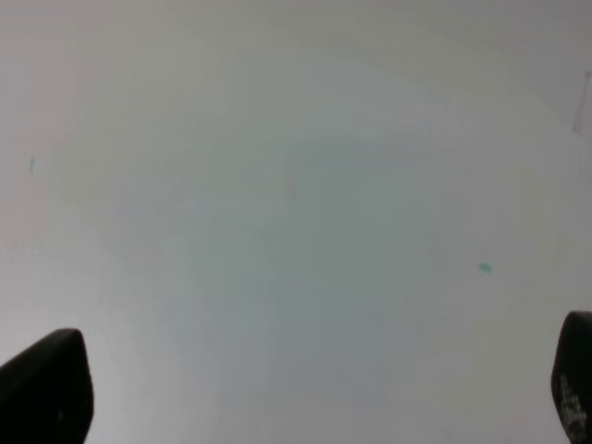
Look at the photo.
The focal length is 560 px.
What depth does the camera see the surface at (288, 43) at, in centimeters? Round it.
I'd estimate 51 centimeters.
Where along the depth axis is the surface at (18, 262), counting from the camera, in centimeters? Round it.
Roughly 38 centimeters.
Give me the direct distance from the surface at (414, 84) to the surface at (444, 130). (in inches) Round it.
They're about 2 inches apart.
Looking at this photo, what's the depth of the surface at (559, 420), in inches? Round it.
Approximately 4 inches.
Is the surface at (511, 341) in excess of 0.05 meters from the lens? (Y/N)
Y
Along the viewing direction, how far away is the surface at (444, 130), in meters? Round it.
Around 0.48 meters.
